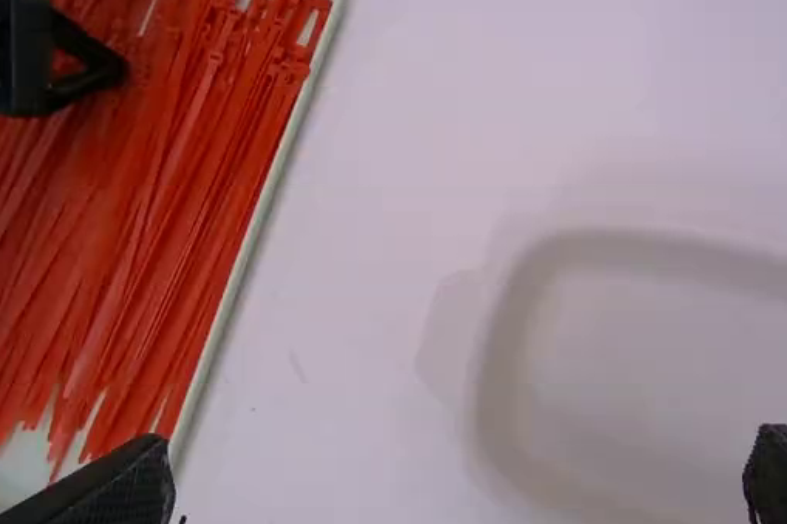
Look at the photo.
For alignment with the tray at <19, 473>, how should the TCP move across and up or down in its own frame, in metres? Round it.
The alignment correction needed for the tray at <19, 473> in the gripper's frame is 0.26 metres to the left and 0.20 metres down.

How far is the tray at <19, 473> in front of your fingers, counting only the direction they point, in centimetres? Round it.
The tray at <19, 473>: 18 centimetres.

